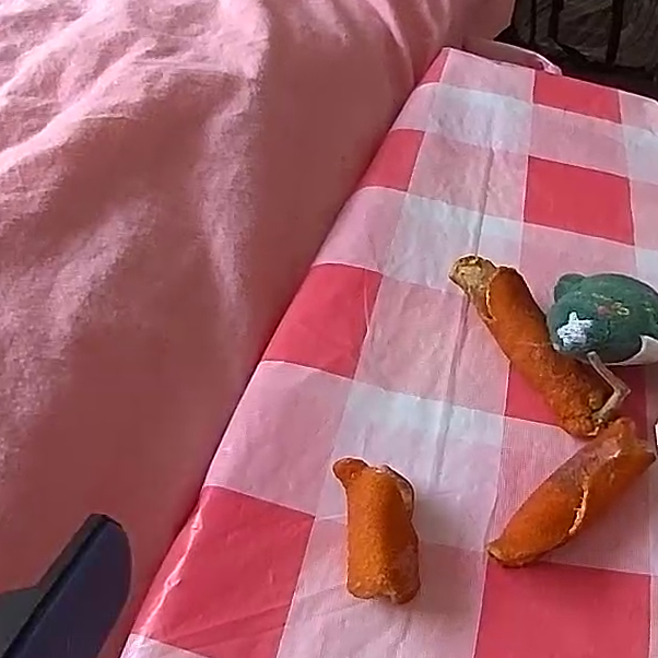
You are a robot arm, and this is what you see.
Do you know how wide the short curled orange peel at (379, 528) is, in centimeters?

2.1

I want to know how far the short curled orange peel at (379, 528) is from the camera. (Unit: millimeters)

193

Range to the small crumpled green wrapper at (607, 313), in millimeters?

231

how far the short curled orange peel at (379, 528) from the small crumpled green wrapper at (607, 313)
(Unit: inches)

4.3

